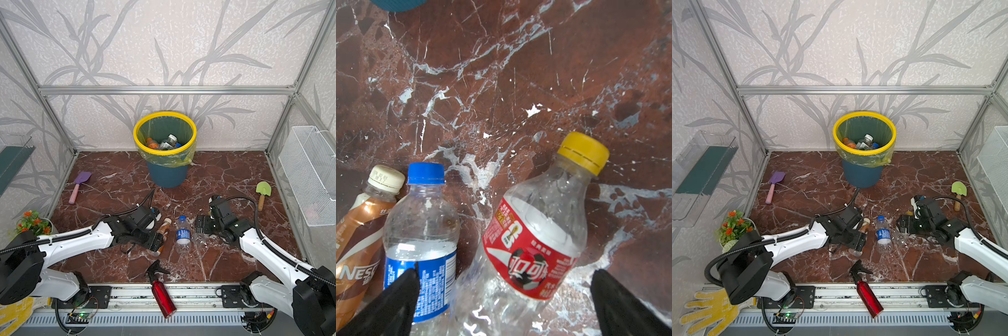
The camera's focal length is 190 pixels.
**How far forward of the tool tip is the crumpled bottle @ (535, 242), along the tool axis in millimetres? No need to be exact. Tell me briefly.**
18 mm.

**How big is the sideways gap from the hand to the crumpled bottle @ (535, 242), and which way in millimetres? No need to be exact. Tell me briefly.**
20 mm right or so.

